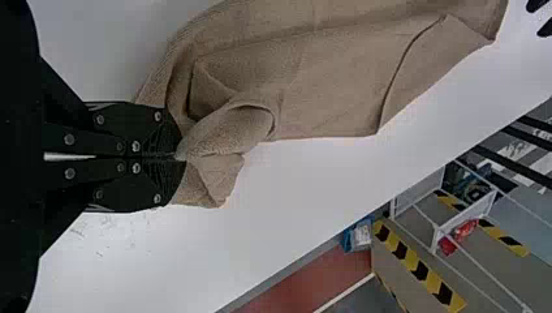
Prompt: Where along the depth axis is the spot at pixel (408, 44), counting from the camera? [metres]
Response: 0.421

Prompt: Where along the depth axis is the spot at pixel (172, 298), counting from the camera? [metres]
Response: 0.467

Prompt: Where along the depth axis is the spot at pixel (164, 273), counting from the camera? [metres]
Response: 0.433

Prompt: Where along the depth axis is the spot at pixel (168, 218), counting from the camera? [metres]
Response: 0.386

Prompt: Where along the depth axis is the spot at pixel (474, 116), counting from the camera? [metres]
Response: 0.626

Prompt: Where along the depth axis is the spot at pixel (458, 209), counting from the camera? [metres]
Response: 2.250

